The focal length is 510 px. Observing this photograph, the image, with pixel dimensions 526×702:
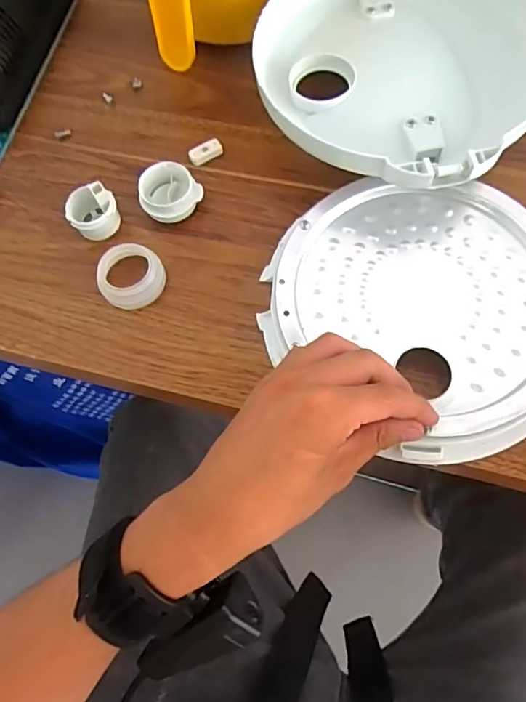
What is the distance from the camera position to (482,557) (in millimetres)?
471

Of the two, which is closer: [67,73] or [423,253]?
[423,253]

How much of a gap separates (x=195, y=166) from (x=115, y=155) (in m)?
0.068

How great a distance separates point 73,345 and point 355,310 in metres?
0.191

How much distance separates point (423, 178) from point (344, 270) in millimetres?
73

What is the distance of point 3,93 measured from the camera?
0.417 metres

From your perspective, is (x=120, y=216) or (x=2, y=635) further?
(x=120, y=216)

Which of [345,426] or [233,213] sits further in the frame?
[233,213]

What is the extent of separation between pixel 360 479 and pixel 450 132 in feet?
2.483

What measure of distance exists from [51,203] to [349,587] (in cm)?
85.3

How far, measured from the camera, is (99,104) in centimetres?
42.3

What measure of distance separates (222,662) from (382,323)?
302 millimetres

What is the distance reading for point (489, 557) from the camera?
46.6 cm

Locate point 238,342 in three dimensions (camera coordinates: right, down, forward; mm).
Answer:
(-16, -6, 336)

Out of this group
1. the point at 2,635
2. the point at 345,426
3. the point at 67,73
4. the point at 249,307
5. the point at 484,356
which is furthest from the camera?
the point at 67,73

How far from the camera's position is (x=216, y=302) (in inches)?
13.66

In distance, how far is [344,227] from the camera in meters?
0.346

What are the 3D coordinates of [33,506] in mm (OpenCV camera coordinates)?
(-514, 348, 1134)

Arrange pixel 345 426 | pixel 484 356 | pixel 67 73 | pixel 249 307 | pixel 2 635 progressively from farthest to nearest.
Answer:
pixel 67 73 → pixel 249 307 → pixel 484 356 → pixel 2 635 → pixel 345 426

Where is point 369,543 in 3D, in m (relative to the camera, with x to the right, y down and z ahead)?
(0.201, 0.364, 0.957)

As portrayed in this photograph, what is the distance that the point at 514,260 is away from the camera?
33.1cm

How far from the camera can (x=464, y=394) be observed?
0.303m

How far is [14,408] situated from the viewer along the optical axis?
886mm
